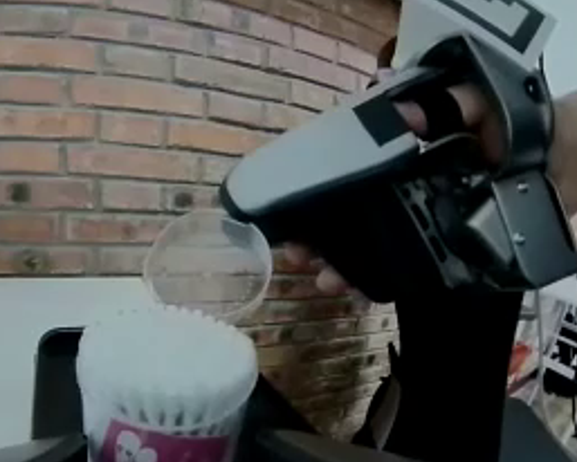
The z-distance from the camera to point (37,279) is 454 millimeters.
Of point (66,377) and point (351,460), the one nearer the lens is point (351,460).
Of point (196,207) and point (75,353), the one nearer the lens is point (75,353).
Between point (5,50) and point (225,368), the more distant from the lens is point (5,50).
